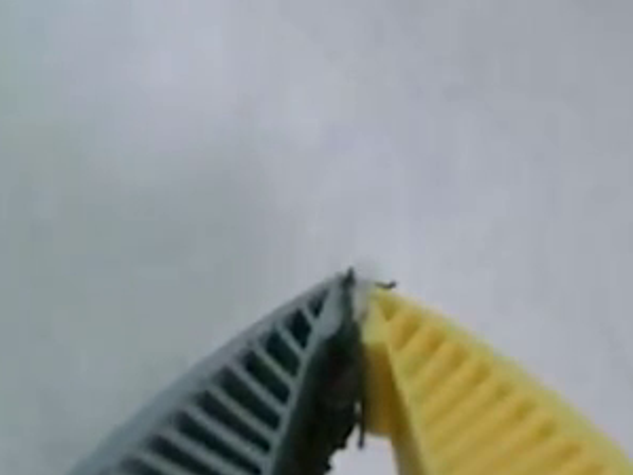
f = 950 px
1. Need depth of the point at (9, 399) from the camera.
roughly 17.7cm
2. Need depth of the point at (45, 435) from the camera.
roughly 17.5cm
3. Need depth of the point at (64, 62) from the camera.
roughly 18.1cm
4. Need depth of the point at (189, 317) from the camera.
roughly 17.3cm
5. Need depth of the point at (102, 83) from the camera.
roughly 17.9cm
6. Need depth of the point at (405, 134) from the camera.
roughly 16.9cm
